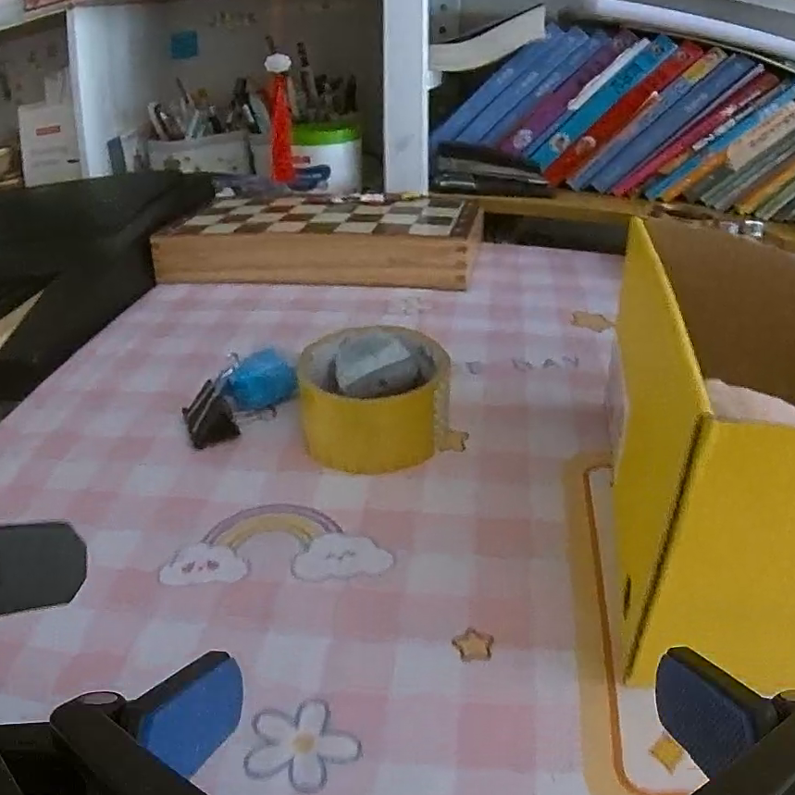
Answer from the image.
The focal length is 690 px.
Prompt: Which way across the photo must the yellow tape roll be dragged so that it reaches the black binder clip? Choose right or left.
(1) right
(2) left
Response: (2) left

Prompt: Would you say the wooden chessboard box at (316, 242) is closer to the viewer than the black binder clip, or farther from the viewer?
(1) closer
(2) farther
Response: (2) farther

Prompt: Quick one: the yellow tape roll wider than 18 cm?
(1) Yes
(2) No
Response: (2) No

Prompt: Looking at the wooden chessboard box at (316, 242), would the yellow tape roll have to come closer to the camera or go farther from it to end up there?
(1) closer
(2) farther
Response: (2) farther

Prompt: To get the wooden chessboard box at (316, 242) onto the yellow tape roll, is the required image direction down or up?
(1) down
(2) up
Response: (1) down

